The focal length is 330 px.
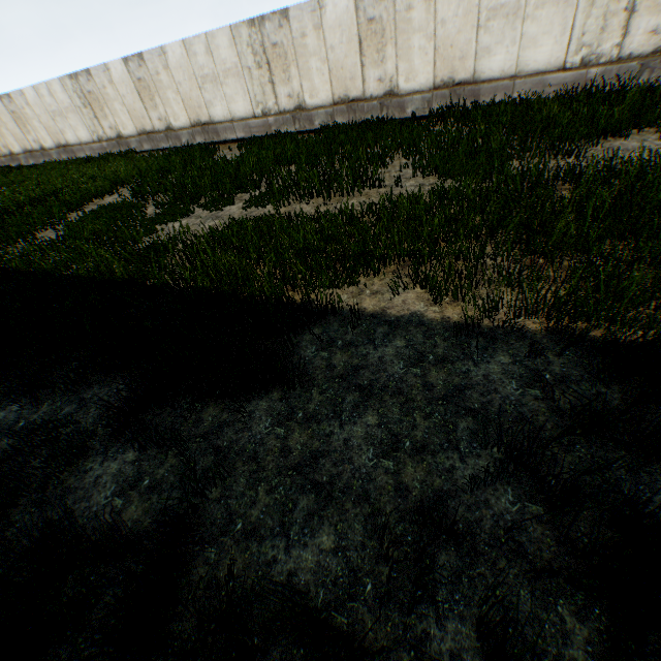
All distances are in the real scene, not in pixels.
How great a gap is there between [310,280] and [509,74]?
35.0 feet

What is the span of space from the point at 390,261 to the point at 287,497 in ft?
10.9

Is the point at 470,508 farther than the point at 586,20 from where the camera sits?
No

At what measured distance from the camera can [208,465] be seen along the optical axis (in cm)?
285

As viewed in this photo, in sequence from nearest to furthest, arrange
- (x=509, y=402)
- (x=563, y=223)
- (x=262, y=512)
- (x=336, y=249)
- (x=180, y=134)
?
(x=262, y=512)
(x=509, y=402)
(x=563, y=223)
(x=336, y=249)
(x=180, y=134)

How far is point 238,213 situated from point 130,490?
21.1 ft

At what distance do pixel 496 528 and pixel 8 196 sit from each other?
17.9 metres

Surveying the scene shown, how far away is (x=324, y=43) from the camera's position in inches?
450

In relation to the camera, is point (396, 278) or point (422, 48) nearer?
point (396, 278)

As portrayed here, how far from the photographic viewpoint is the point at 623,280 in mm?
3609

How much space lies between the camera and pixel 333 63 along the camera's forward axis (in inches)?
461

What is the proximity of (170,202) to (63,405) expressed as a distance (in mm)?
6762

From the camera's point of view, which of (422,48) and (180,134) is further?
(180,134)

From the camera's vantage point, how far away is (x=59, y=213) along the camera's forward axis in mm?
10234

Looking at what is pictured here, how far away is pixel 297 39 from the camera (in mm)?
11656

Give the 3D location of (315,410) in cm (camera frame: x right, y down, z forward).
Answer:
(-14, 75, 309)

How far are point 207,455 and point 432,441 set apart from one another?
1.94 m

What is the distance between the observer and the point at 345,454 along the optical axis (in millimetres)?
2701

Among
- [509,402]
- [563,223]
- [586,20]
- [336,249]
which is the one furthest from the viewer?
[586,20]

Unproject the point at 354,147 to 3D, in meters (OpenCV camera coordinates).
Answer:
(0.74, -5.56, 10.02)

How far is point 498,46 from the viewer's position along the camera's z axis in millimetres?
9828

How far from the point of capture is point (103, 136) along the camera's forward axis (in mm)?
18000

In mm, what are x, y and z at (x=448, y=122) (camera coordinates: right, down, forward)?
(3614, -6361, 10102)
